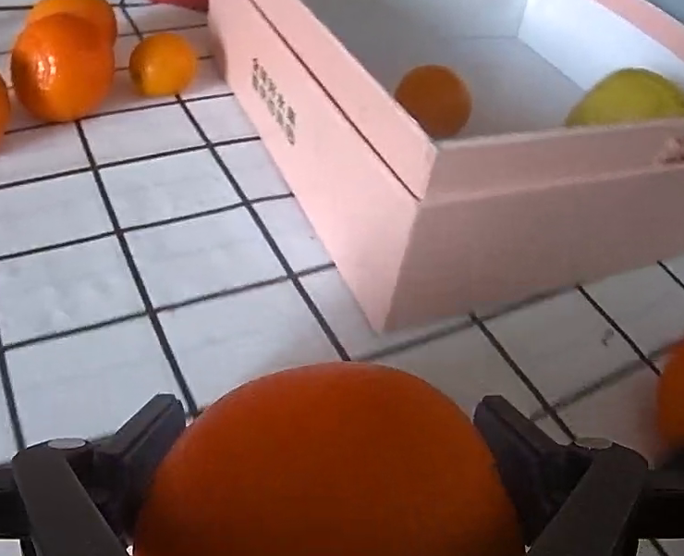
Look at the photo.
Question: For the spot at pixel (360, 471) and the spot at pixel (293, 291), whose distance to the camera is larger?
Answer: the spot at pixel (293, 291)

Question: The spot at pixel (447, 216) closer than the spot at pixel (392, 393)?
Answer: no

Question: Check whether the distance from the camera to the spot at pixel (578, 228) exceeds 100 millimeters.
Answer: yes

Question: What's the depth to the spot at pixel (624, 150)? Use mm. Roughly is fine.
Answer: about 200 millimeters

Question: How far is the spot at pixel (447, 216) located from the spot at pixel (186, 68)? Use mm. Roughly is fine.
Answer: about 155 millimeters

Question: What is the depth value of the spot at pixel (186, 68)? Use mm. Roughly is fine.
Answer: about 281 millimeters

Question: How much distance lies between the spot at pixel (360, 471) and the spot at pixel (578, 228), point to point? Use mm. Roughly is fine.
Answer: about 139 millimeters

